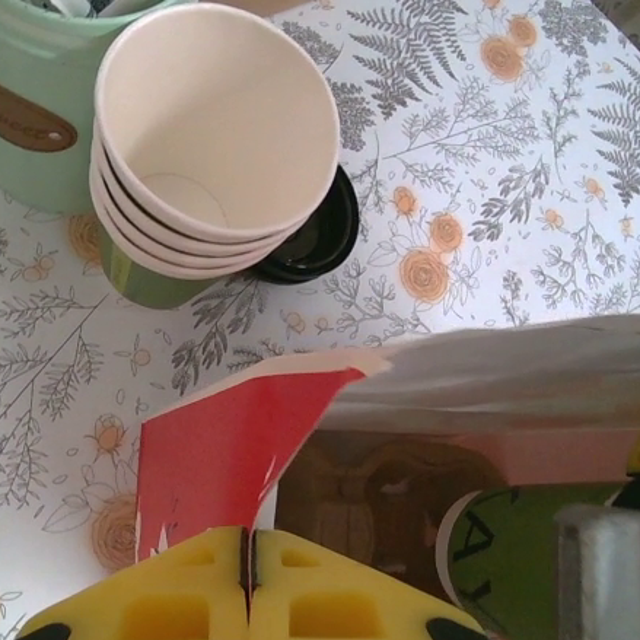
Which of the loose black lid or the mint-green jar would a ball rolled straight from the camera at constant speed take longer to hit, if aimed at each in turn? the loose black lid
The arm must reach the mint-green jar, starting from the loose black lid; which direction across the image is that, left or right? left
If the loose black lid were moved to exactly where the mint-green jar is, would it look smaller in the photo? no
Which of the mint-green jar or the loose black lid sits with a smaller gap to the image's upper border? the mint-green jar
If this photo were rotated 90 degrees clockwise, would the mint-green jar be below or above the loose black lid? above
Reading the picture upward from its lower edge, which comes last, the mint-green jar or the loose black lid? the mint-green jar
